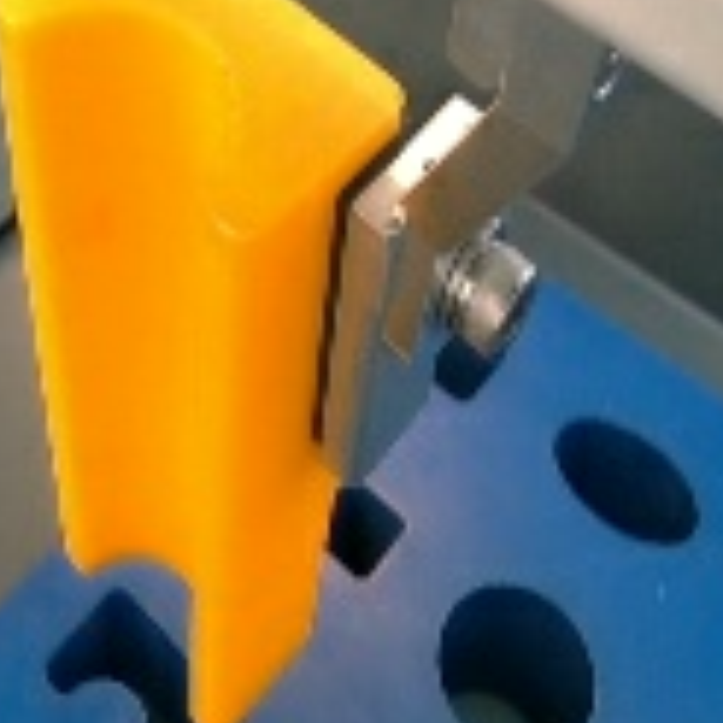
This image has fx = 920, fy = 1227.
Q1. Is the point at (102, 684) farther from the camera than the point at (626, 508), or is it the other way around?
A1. the point at (626, 508)

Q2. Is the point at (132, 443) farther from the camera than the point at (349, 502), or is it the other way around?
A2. the point at (349, 502)

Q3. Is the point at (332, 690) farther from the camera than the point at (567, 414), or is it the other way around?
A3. the point at (567, 414)

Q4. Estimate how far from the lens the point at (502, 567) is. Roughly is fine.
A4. approx. 28 cm

